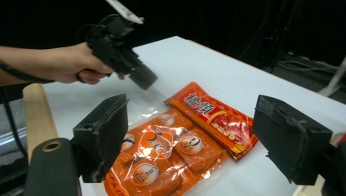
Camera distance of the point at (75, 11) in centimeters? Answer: 98.6 cm.
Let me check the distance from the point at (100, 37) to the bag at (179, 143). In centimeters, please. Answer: 20.9 cm.
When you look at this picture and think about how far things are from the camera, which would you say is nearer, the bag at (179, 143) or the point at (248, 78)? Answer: The bag at (179, 143).
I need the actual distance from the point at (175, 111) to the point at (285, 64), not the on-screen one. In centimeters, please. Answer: 189.5 cm.
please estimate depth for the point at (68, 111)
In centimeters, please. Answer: 37.1 cm.
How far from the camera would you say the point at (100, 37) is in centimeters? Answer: 28.4 cm.
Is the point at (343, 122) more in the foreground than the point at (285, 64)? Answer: Yep.
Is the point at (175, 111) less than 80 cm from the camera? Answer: Yep.
